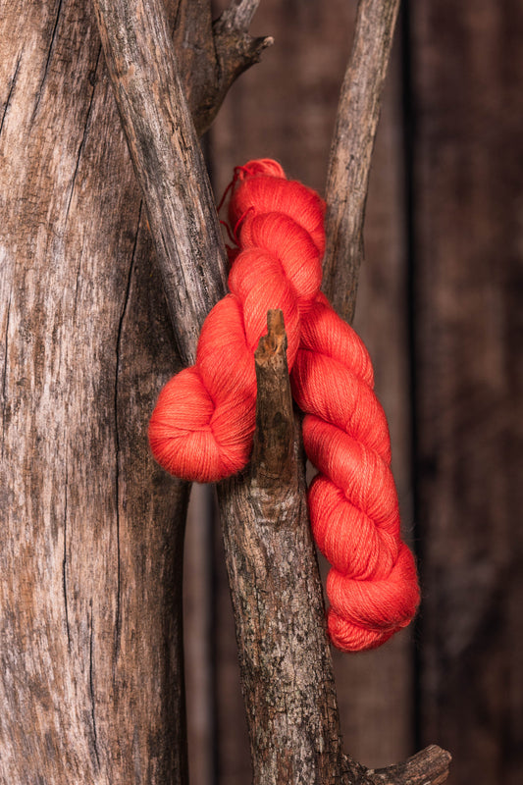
Question: Tell me how far into the scene the surface at (39, 45) sits, measured from the camera. [millimeters] Write numbers in words.
Answer: Eight hundred ninety-six millimetres

Question: camera to the surface at (3, 414) distance pls
[millimeters] Write numbers in words.
Answer: Eight hundred seventy-three millimetres

Question: Let me know the depth of the bare branch at (273, 406). [millimeters] Write numbers in words.
Answer: Seven hundred seventy-one millimetres

Question: Please determine how far apart the red-orange yarn at (318, 387) and the bare branch at (273, 406) are. [millimeters] Write numbers in words.
Answer: Ninety millimetres

